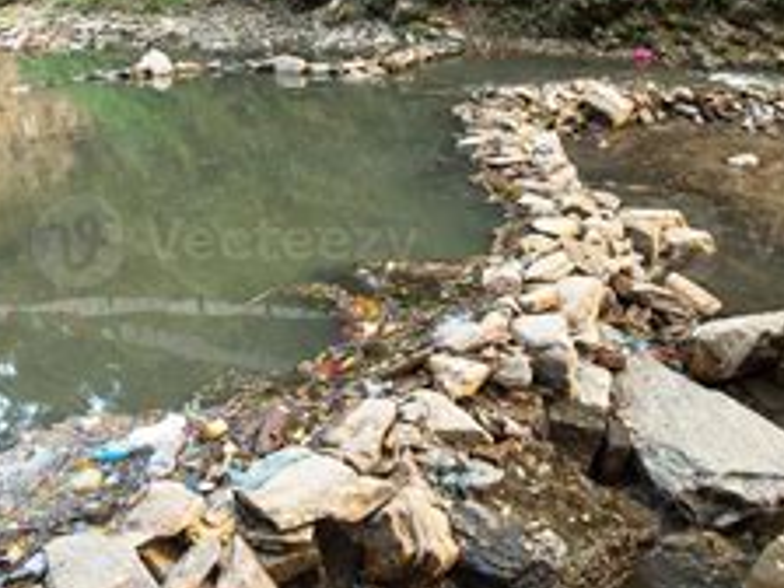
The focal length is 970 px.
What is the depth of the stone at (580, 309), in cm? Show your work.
Endpoints: (584, 276), (584, 341)
Actual span ≈ 27.6 cm
Span in pixels = 341 - 276 = 65 px
Depth = focal length · actual span / span in pixels = 970 · 27.6 / 65 = 411.9 cm
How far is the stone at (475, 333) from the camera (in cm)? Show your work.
Endpoints: (431, 338), (508, 330)
Actual span ≈ 29.3 cm
Span in pixels = √((508 - 431)² + (338 - 330)²) = 77 px
Depth = focal length · actual span / span in pixels = 970 · 29.3 / 77 = 369.1 cm
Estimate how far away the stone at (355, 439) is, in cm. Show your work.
Endpoints: (393, 397), (352, 466)
Actual span ≈ 24.7 cm
Span in pixels = √((393 - 352)² + (466 - 397)²) = 80 px
Depth = focal length · actual span / span in pixels = 970 · 24.7 / 80 = 299.5 cm
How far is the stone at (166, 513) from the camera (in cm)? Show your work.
Endpoints: (186, 485), (137, 546)
Actual span ≈ 20.9 cm
Span in pixels = √((186 - 137)² + (546 - 485)²) = 78 px
Depth = focal length · actual span / span in pixels = 970 · 20.9 / 78 = 259.9 cm
